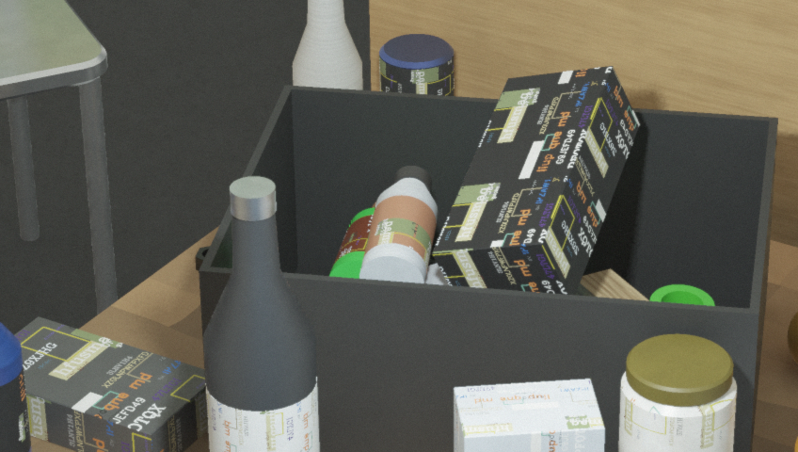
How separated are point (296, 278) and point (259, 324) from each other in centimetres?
13.7

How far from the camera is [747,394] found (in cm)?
184.8

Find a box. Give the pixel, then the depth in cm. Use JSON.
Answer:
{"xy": [539, 184], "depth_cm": 192.6}

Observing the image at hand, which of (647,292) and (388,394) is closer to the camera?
(388,394)

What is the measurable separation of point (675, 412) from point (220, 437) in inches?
12.18

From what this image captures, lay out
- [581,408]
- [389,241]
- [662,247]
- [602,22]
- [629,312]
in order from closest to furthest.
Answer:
[581,408]
[629,312]
[389,241]
[662,247]
[602,22]

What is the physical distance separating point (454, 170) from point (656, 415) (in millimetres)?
423

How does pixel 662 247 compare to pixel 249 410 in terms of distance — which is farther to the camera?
pixel 662 247

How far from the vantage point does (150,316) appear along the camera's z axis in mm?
2146

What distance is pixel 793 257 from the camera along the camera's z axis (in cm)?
221.5

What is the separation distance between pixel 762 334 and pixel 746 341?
268 mm

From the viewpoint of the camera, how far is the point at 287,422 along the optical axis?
176.3 cm

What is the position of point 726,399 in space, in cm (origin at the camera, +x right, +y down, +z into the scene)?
(22.3, 11.9, 178.3)

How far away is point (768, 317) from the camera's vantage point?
2.132 meters

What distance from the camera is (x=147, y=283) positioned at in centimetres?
219.2

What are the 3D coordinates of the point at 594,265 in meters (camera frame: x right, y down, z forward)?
(0.162, 0.032, 2.158)

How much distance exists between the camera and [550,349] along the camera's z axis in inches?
73.15

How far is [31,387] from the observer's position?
6.506ft
